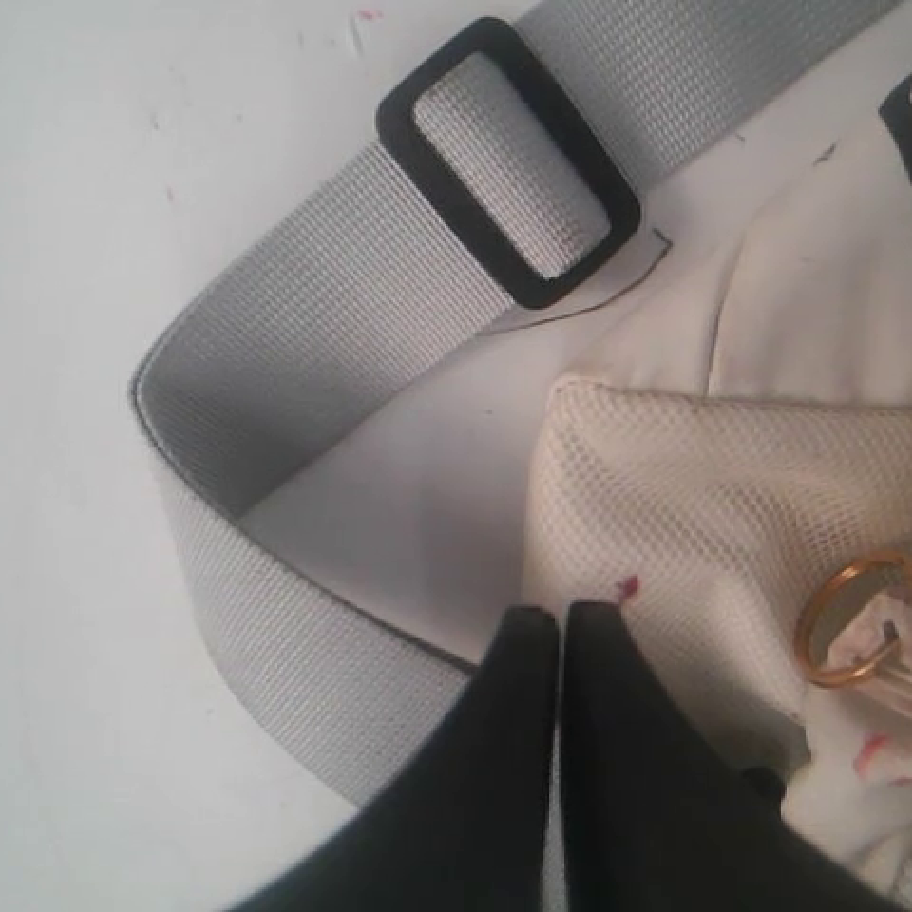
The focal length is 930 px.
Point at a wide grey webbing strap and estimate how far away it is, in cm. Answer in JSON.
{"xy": [361, 289], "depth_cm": 15.6}
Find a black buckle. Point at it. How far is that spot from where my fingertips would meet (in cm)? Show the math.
Where the fingertips would meet: pixel (564, 663), depth: about 12.0 cm
Black buckle: pixel (493, 38), depth: about 13.3 cm
Ahead = object depth - fingertip depth = 13.3 - 12.0 = 1.3 cm
Right of the fingertips: about -1.0 cm
Down from the fingertips: about -8.5 cm
Distance = sqrt(ahead^2 + right^2 + down^2) = sqrt(1.3^2 + (-1.0)^2 + (-8.5)^2) = 8.7 cm
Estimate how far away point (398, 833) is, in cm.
6.9
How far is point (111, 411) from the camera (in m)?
0.18
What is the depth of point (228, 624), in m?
0.16
